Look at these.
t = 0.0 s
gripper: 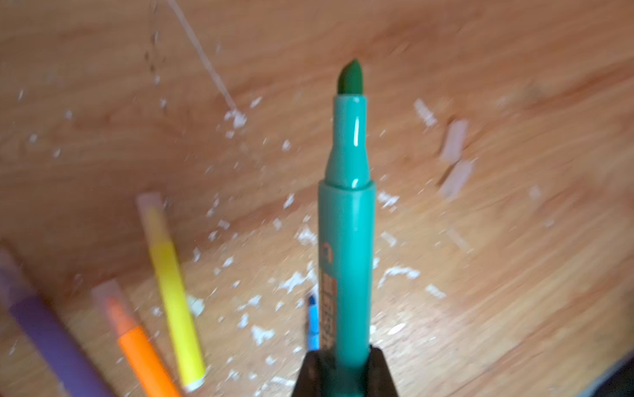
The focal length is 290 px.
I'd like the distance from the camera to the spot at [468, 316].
It's 10.0 in away.
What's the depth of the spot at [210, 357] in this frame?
Around 8.6 in.
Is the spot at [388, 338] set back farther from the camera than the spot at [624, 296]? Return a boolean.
false
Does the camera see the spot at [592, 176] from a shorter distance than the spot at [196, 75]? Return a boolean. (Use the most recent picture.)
false
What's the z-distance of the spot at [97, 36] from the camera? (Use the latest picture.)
Roughly 9.4 in from the viewpoint.
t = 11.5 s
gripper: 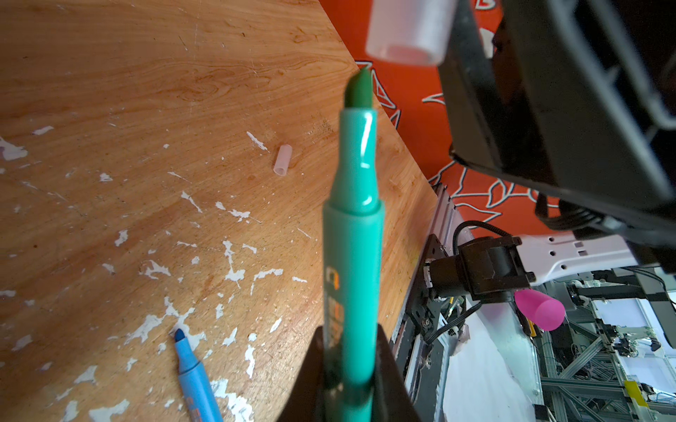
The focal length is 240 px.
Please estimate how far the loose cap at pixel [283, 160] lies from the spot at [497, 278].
About 13.5 in, straight-line.
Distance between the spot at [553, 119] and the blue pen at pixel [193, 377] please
About 9.0 in.
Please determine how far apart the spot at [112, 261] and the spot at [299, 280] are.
The distance is about 5.9 in.
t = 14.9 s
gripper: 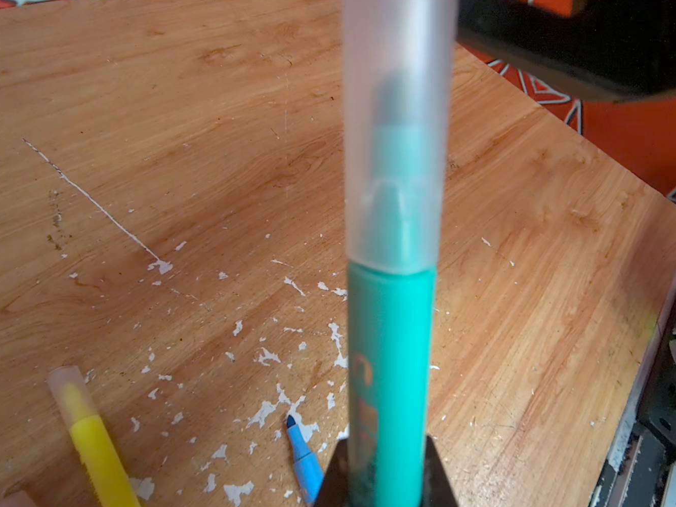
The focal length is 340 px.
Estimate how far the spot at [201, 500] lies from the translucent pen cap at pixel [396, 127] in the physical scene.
Around 9.4 in, point to point.
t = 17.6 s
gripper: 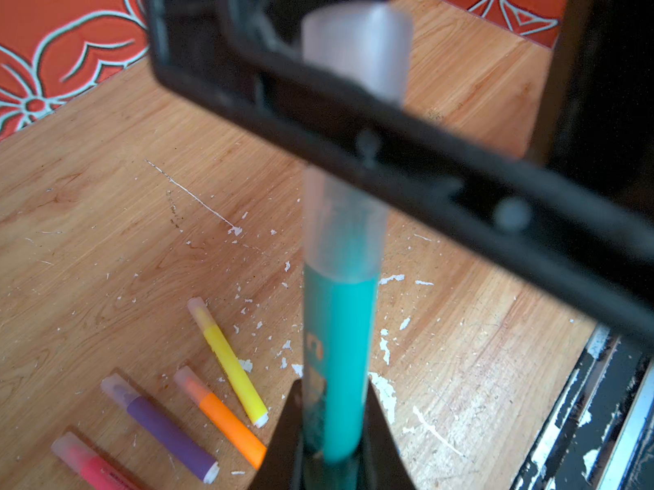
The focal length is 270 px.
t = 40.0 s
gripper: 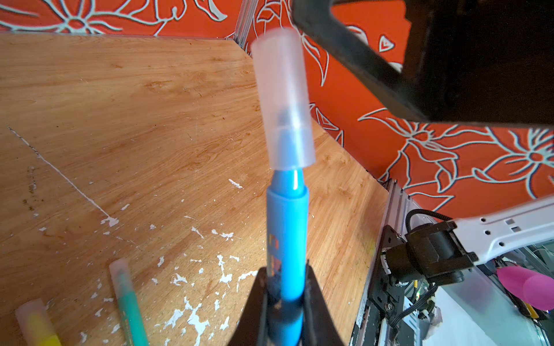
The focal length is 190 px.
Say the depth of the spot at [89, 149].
10.8 in, roughly.
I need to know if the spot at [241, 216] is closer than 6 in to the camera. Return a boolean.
false
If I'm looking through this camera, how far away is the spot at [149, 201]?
Roughly 10.7 in.
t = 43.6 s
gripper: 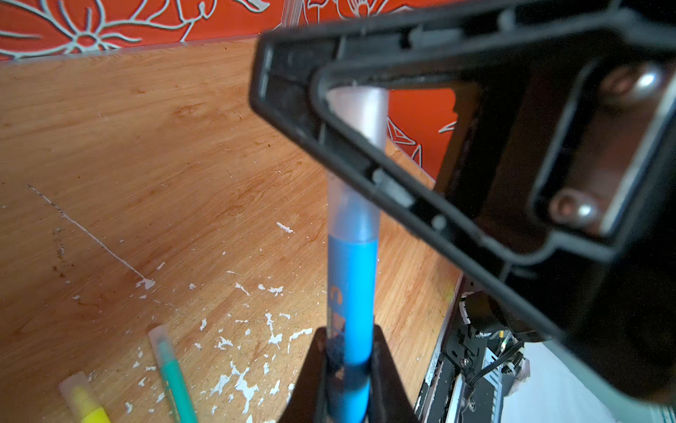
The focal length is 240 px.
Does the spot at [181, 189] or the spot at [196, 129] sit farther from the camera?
Farther: the spot at [196, 129]
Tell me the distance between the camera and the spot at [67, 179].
Close to 11.3 in.
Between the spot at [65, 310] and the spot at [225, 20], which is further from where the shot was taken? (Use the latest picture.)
That would be the spot at [225, 20].
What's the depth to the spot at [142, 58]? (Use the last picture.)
It's roughly 16.9 in from the lens.
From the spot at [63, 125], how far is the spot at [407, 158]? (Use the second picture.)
They're about 21.0 in apart.
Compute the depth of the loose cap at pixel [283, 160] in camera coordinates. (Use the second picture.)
11.5 in.
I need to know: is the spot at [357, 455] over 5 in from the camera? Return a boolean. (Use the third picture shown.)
false
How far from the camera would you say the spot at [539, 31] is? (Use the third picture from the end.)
Close to 19.6 in.
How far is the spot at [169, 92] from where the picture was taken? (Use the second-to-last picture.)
I'd say 16.1 in.
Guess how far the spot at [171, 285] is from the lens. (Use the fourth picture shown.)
Its depth is about 12.0 in.
